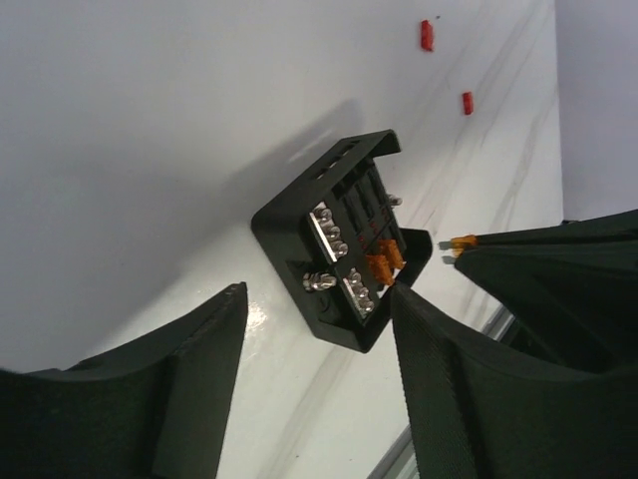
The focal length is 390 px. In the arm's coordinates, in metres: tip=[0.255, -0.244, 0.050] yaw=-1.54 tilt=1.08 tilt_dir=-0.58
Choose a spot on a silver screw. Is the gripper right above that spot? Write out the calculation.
Silver screw: at (317, 281)
Where the gripper would land: (235, 275)
Error right in the image ≈ 0.033 m
Error up in the image ≈ -0.005 m
Image right, in the arm's axes = (cos(yaw), sin(yaw)) = (cos(-1.54), sin(-1.54)) = (0.031, -1.000)
Image up, in the arm's axes = (-sin(yaw), cos(yaw)) = (1.000, 0.031)
Move = error right × image right + error up × image up = 0.033 × (0.031, -1.000) + (-0.005) × (1.000, 0.031) = (-0.004, -0.033) m
Target = tip + move = (0.255, -0.244) + (-0.004, -0.033) = (0.251, -0.277) m
Distance to move = √((-0.004)² + (-0.033)²) = 0.033 m
Lined up (within 0.02 m)? 0.033 ≥ 0.02, so no
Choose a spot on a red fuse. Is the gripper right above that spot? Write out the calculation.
Red fuse: at (426, 27)
Where the gripper would land: (235, 275)
Error right in the image ≈ 0.164 m
Error up in the image ≈ 0.164 m
Image right, in the arm's axes = (cos(yaw), sin(yaw)) = (cos(-1.54), sin(-1.54)) = (0.031, -1.000)
Image up, in the arm's axes = (-sin(yaw), cos(yaw)) = (1.000, 0.031)
Move = error right × image right + error up × image up = 0.164 × (0.031, -1.000) + 0.164 × (1.000, 0.031) = (0.169, -0.159) m
Target = tip + move = (0.255, -0.244) + (0.169, -0.159) = (0.424, -0.403) m
Distance to move = √(0.169² + (-0.159)²) = 0.232 m
Lined up (within 0.02 m)? 0.232 ≥ 0.02, so no
